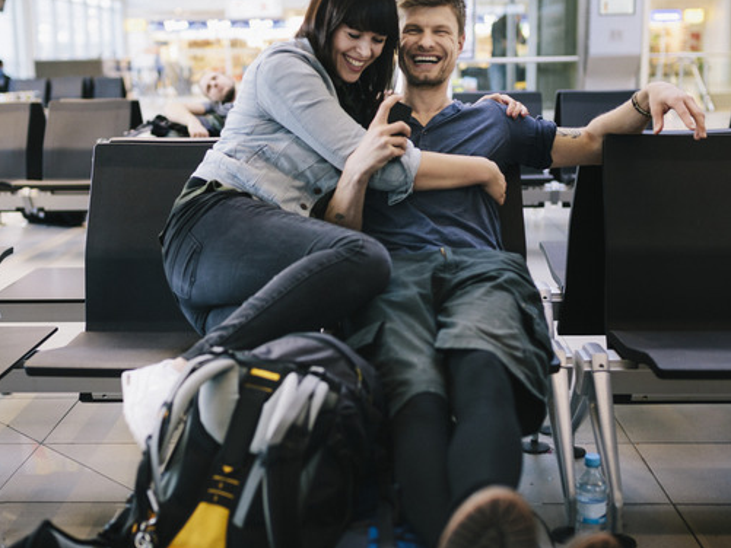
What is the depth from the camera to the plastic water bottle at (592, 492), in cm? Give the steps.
Opposite edges: (592, 452), (592, 531)
Actual span parallel to the image plane ≈ 18.2 cm
Span in the image = 531 - 452 = 79 px
Focal length ≈ 930 px
Depth = focal length * actual span / span in the image = 930 * 18.2 / 79 = 214.3 cm
